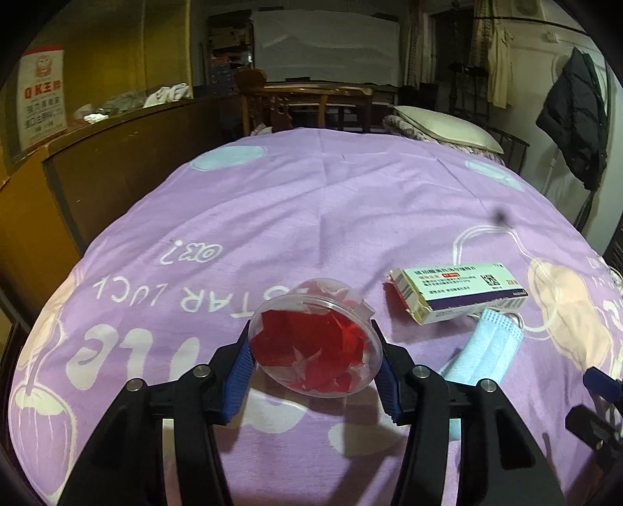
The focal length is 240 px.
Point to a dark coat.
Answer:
(572, 117)

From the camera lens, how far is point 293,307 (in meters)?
0.083

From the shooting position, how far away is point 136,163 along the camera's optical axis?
14.26 inches

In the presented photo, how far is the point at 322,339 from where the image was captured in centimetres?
8.3

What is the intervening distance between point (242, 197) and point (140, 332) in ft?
0.624

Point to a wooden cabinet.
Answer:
(101, 167)

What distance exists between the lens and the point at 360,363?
0.276 ft

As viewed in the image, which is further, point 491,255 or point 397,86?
point 397,86

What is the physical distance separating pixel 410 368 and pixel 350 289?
0.041m

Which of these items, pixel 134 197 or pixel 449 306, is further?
pixel 134 197

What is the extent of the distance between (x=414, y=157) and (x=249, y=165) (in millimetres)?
306

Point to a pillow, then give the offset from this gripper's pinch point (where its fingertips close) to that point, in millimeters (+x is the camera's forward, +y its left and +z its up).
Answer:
(444, 125), offset (872, -720, 798)

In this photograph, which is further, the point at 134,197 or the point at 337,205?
the point at 134,197

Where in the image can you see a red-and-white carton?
(43, 101)

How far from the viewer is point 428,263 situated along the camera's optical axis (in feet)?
0.598

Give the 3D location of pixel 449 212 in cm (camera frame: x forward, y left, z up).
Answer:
(24.9, -16.4, 6.3)

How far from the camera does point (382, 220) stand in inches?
9.19

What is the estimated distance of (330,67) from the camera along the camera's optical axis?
2253mm

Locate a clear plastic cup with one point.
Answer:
[315, 343]

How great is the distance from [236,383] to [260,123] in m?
1.298

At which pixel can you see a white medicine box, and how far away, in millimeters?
[456, 296], 126 millimeters

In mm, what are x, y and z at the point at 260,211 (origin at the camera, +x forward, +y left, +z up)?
(243, 55, 56)

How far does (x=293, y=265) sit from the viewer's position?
0.607 ft
